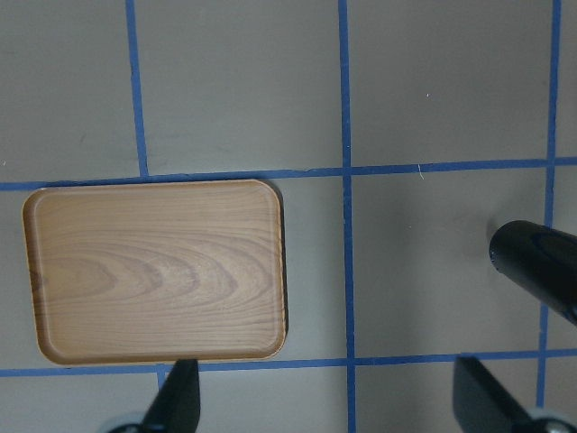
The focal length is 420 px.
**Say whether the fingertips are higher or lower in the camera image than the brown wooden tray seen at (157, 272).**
lower

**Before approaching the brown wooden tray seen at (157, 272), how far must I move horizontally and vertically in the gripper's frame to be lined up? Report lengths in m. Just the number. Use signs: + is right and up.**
(-0.179, -0.050)

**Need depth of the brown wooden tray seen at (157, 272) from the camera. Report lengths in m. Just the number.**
0.514

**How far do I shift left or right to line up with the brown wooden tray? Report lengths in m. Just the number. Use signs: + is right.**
-0.179

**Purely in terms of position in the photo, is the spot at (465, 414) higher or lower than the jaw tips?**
lower

